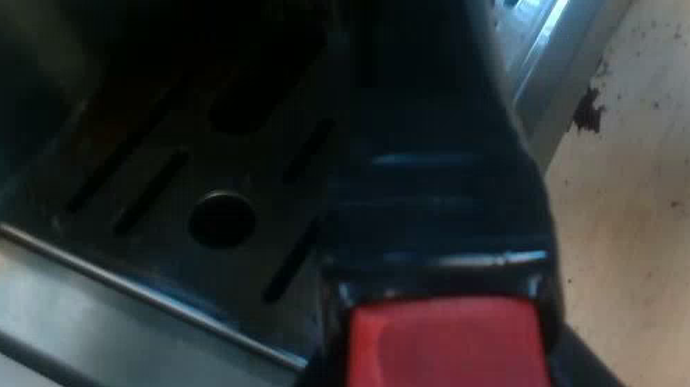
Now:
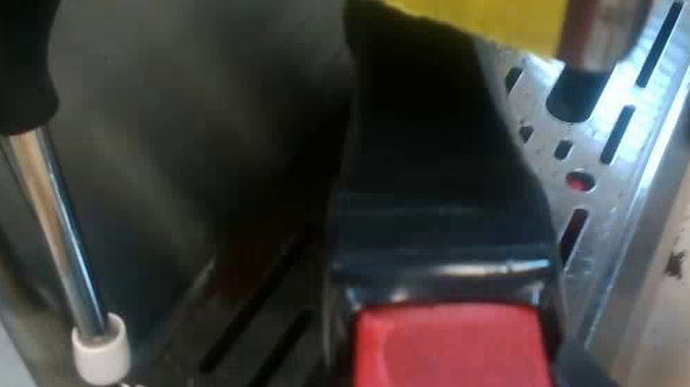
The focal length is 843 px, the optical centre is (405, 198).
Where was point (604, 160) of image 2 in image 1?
[509, 2]
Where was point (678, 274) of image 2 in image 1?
[595, 129]
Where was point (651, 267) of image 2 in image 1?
[551, 110]
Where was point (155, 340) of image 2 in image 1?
[20, 180]
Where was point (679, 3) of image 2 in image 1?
out of view
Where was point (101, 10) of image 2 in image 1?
out of view
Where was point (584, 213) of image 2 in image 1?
hidden
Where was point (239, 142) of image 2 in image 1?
out of view
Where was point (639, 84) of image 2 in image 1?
out of view
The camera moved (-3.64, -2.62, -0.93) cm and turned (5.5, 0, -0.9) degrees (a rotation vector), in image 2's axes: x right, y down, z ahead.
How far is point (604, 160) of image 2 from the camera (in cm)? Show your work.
Same point in image 1: (509, 2)
Lens distortion: small
With the camera's turn undone = (509, 2) rotated by (-5.5, 0, 0.9) degrees = (510, 87)
Shift in x = 510 - 604 = -94 px
Pixels from centre = 510 - 405 = 105 px
Depth = (focal length * move right - pixels from centre * move ahead) / shift = (843 * (-3.64) - 105 * (-0.93)) / (-94) = (-3068.52 - (-97.65)) / (-94) = -2970.87 / (-94) = 31.6 cm
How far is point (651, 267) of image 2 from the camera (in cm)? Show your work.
Same point in image 1: (551, 110)
Lens distortion: small
With the camera's turn undone = (551, 110) rotated by (-5.5, 0, 0.9) degrees = (551, 194)
Shift in x = 551 - 651 = -100 px
Pixels from centre = 551 - 405 = 146 px
Depth = (focal length * move right - pixels from centre * move ahead) / shift = (843 * (-3.64) - 146 * (-0.93)) / (-100) = (-3068.52 - (-135.78)) / (-100) = -2932.74 / (-100) = 29.3 cm
